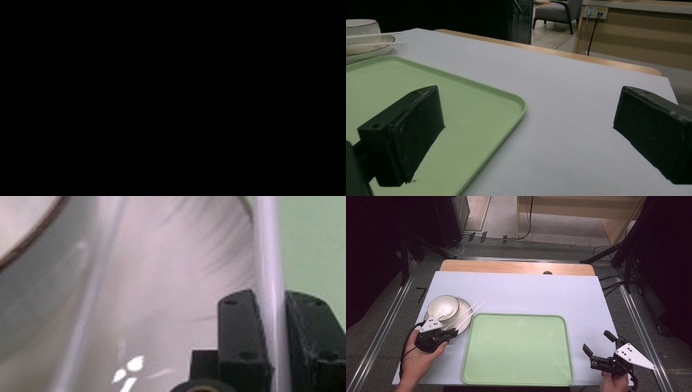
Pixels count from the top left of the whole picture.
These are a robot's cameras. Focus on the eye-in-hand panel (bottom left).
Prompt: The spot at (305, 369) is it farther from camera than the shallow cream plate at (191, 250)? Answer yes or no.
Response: no

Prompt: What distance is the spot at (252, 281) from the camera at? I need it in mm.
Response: 144

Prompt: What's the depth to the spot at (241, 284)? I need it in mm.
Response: 151

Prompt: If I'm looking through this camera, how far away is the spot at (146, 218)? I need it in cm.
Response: 18.1

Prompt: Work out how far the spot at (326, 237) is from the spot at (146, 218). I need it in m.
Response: 0.078

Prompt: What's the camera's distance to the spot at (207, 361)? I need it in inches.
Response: 3.4

